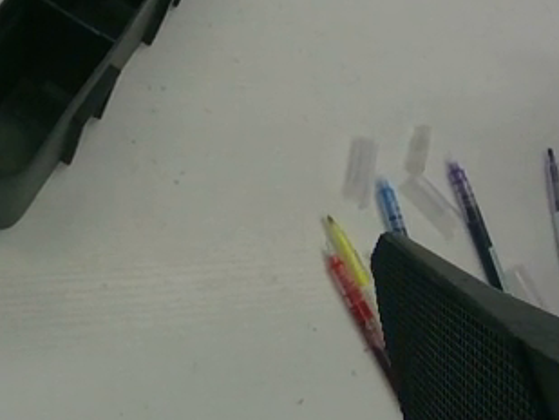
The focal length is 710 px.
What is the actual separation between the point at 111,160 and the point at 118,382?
121 millimetres

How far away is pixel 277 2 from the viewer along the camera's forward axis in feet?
1.51

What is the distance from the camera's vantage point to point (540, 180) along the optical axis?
498 millimetres

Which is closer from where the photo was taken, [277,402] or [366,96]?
[277,402]

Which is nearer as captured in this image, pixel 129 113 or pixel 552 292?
pixel 129 113

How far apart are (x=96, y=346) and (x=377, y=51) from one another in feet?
0.87

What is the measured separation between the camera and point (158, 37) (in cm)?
42.2

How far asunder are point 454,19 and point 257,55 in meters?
0.16

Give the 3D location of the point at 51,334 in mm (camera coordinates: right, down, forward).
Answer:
(-117, 64, 357)

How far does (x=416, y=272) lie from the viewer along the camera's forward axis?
129mm

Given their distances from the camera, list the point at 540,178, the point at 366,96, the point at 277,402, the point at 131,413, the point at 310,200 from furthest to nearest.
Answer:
the point at 540,178 > the point at 366,96 > the point at 310,200 > the point at 277,402 > the point at 131,413

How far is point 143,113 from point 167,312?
0.380ft

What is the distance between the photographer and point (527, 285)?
0.47 meters

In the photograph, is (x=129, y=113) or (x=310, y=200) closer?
(x=129, y=113)

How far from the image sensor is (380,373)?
1.375ft

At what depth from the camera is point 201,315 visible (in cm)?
38.9

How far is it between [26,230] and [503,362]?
12.28 inches

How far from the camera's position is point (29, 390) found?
34.6cm

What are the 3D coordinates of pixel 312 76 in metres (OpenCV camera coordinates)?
(0.020, -0.086, 0.454)

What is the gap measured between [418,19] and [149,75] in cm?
20.1

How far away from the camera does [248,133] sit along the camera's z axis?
428mm

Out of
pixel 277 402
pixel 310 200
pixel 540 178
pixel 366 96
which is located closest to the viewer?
pixel 277 402

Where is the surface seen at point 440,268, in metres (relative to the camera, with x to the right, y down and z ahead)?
(0.027, 0.010, 0.127)
